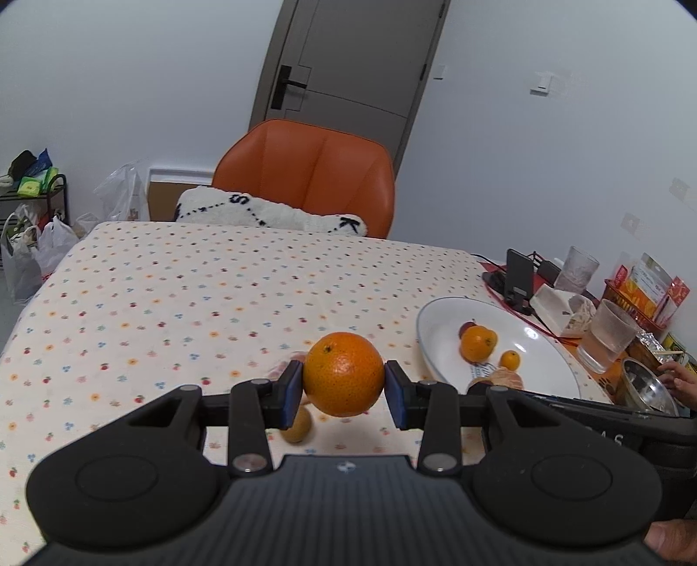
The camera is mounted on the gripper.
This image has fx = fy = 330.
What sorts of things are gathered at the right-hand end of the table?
Plate with fruit, drinking glasses, bowl, basket of packets
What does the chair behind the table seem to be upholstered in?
It seems to be upholstered in leather or imitation leather.
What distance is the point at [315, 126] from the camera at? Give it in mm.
835 millimeters
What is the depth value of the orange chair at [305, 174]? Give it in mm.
832 millimeters
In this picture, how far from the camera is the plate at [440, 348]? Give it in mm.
339 millimeters
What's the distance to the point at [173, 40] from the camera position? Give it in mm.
1041 millimeters
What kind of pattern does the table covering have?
It has small, colourful spots scattered over a pale cream background.
